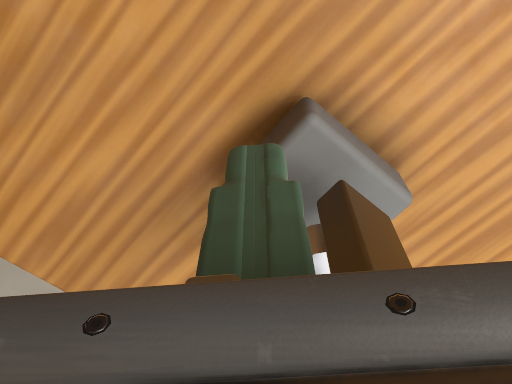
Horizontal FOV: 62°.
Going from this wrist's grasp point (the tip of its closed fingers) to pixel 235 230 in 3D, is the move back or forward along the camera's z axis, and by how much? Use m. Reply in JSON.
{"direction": "back", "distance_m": 0.052}

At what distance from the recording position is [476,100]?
14.08 inches

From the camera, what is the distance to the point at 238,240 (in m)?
0.108

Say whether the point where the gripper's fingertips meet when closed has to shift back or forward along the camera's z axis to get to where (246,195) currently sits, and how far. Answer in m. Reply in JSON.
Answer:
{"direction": "back", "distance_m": 0.036}

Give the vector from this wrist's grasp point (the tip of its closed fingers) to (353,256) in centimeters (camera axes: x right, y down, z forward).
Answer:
(5.1, 4.3, 6.2)

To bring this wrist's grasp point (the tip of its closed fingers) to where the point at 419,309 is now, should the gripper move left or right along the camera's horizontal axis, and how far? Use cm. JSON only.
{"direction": "right", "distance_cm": 2.5}

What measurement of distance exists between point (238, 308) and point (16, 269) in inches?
62.60

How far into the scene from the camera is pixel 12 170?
1.307 ft

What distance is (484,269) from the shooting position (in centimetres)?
7.4

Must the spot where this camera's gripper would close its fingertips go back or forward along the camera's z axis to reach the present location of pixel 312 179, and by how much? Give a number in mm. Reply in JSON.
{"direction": "forward", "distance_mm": 174}

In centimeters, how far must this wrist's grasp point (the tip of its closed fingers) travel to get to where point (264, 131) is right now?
21.6

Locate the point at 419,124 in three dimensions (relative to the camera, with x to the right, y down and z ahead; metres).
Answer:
(0.140, -0.058, 0.369)

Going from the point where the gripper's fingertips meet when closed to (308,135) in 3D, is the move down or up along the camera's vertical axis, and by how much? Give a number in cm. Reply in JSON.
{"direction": "up", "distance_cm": 3.3}

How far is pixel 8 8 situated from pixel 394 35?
0.297 meters

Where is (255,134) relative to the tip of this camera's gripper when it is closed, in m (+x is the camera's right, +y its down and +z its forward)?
(-0.001, -0.041, 0.213)

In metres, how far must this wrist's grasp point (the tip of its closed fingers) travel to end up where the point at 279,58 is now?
0.205

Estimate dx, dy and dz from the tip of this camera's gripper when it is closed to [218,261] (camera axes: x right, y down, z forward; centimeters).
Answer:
(-1.0, 2.6, -6.1)

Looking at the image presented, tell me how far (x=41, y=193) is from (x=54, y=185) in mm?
17

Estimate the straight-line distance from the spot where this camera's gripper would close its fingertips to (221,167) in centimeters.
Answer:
23.2

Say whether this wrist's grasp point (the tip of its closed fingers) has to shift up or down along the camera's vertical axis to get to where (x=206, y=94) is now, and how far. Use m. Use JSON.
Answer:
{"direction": "up", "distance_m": 0.072}
